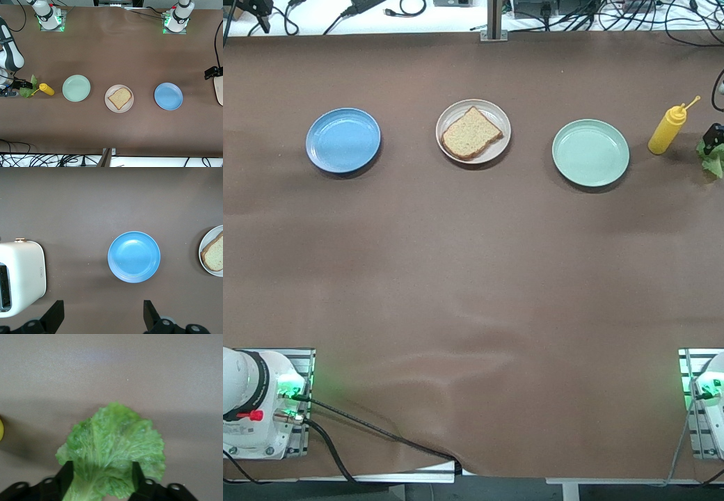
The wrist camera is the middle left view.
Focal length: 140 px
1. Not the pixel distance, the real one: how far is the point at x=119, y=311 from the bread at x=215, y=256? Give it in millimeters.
Roughly 431 millimeters.
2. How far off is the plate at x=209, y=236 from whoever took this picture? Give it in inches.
Roughly 20.1 inches.
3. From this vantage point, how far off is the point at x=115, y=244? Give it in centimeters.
Roughly 51.5 centimeters.
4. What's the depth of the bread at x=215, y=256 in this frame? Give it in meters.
Roughly 0.505 meters.
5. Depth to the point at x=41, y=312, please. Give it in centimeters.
Roughly 57.0 centimeters.
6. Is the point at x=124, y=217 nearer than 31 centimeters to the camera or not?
Nope.
